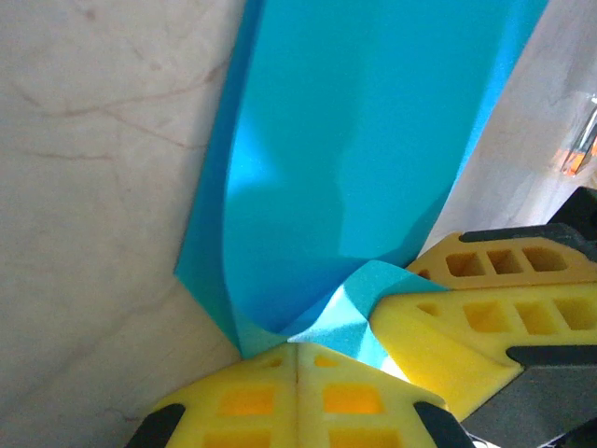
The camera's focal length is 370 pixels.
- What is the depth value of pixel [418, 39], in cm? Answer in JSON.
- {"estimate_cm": 7.4}
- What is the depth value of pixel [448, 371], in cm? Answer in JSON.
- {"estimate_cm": 10.0}
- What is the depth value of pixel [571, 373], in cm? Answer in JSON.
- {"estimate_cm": 8.6}
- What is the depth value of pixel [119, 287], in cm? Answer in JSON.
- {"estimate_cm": 5.1}
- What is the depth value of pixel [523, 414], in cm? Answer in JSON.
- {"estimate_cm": 10.0}
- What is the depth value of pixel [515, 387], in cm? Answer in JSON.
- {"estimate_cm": 9.2}
